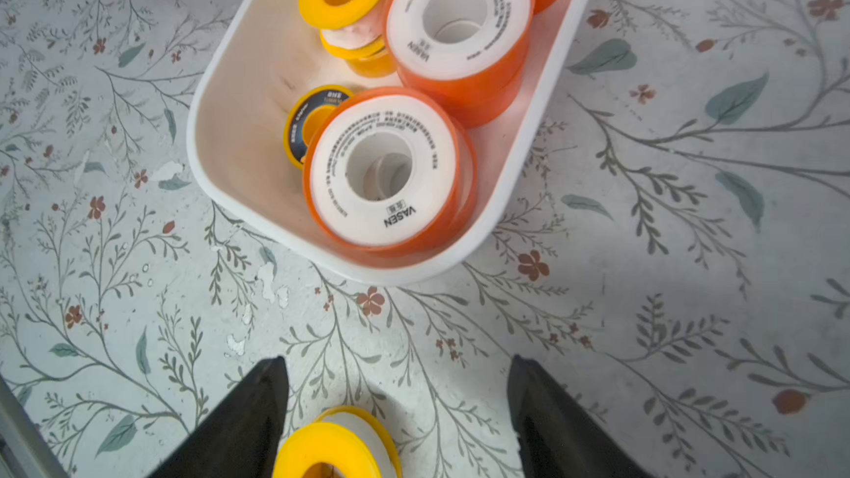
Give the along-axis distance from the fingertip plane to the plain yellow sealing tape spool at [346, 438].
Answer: 2.2 cm
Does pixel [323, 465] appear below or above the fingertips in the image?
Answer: below
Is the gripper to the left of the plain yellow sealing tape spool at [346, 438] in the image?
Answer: no
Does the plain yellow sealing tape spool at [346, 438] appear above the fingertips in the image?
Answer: no
